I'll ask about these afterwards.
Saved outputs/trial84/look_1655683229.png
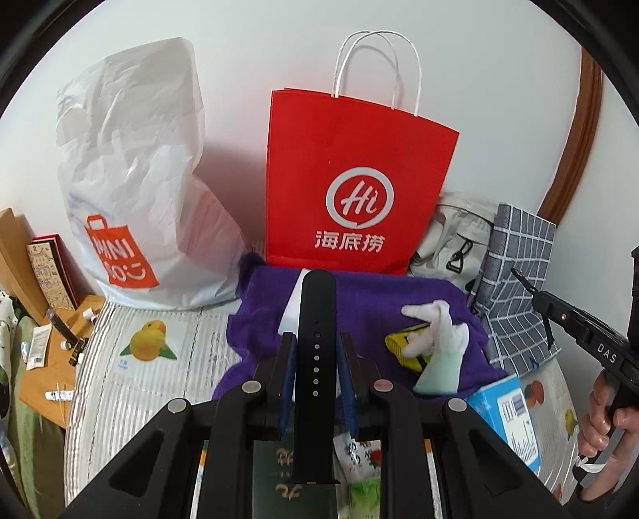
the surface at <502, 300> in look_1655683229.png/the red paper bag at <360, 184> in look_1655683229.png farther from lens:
surface at <502, 300> in look_1655683229.png
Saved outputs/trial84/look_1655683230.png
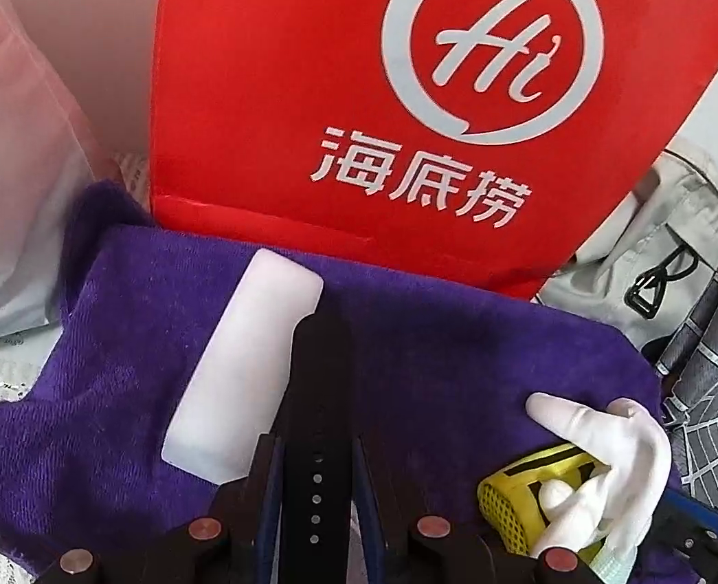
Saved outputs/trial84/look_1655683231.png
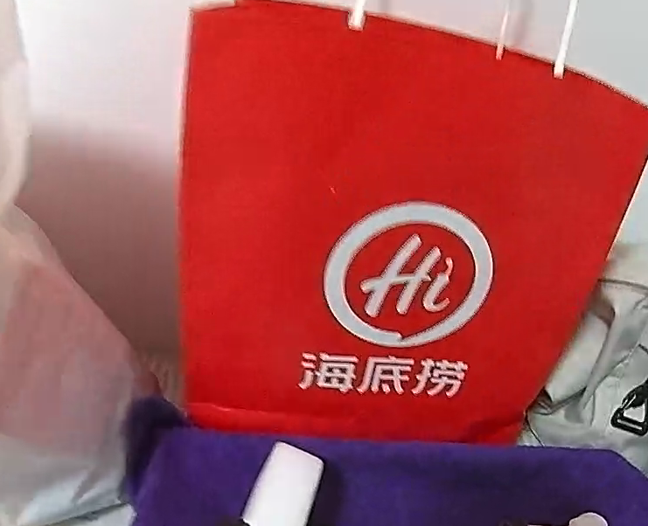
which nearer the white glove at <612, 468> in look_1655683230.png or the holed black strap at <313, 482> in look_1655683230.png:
holed black strap
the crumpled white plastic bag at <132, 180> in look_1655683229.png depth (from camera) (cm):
15.3
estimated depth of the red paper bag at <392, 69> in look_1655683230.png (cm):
13.0
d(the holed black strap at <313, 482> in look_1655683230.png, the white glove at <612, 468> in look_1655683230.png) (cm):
14.1
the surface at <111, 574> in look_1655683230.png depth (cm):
5.6
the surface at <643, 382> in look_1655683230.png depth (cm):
23.6
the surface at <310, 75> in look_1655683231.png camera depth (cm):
21.3
